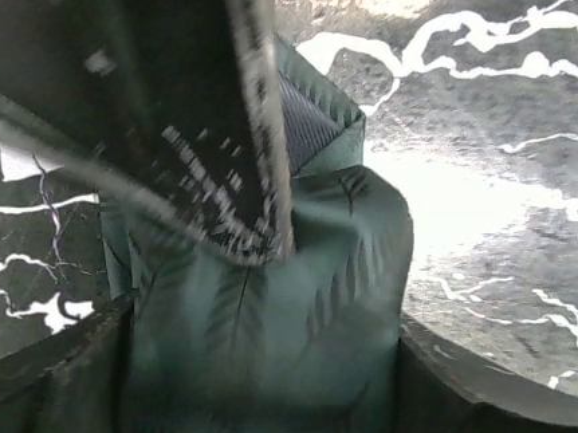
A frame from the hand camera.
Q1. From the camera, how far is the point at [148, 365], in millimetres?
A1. Roughly 113 millimetres from the viewpoint.

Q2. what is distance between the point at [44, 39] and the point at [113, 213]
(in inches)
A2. Somewhere around 3.1 inches.

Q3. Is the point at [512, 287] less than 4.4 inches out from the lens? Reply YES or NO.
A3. NO.

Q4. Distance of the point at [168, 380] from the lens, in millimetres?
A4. It's 112 millimetres away.

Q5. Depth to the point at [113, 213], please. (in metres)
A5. Depth: 0.148 metres.

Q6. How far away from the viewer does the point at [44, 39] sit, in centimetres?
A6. 7.4 centimetres from the camera.

